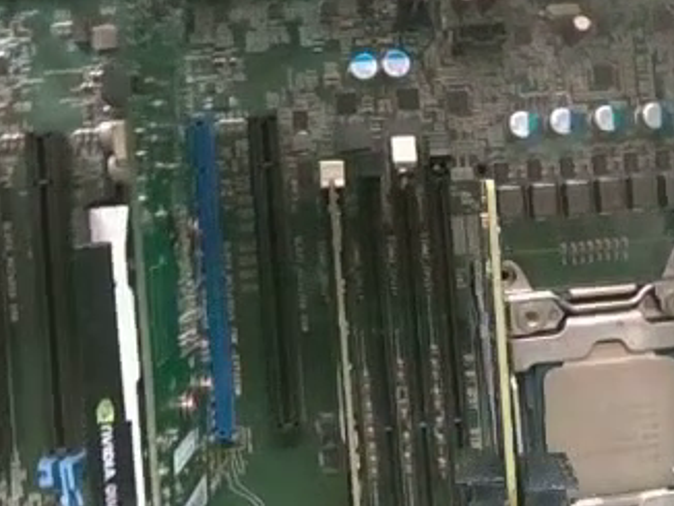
Query: Tell me which of the spot at pixel (137,500) and the spot at pixel (42,283) sits nearer to the lens.
[A] the spot at pixel (137,500)
[B] the spot at pixel (42,283)
Result: [A]
Query: Tell me the distance from the camera to the spot at pixel (383,250).
[A] 2.3 in
[B] 9.6 in
[C] 4.7 in
Result: [B]
Query: How far does the spot at pixel (338,438) lie from the point of view of this shot?
[A] 6.0 in
[B] 16.2 in
[C] 9.8 in
Result: [C]
Query: The spot at pixel (338,438) and the spot at pixel (42,283): distance?
[A] 3.7 in
[B] 6.5 in
[C] 20.4 in
[D] 11.5 in
Result: [A]
